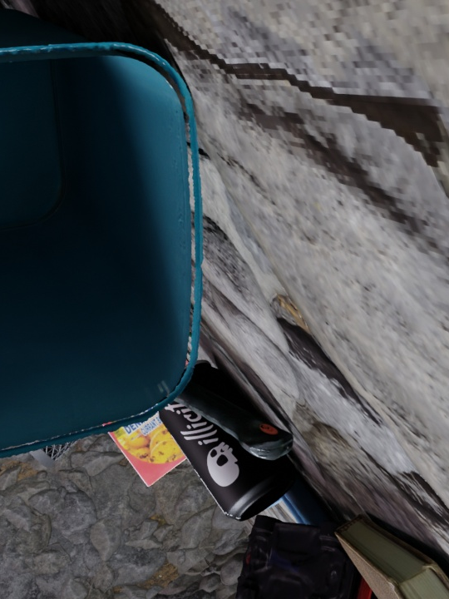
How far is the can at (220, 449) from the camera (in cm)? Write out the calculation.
Opposite edges: (188, 382), (292, 486)
Actual size ≈ 14.3 cm
Apparent size = √((292 - 188)² + (486 - 382)²) = 147 px
Focal length ≈ 760 px
Depth = focal length × actual size / apparent size = 760 × 14.3 / 147 = 73.9 cm
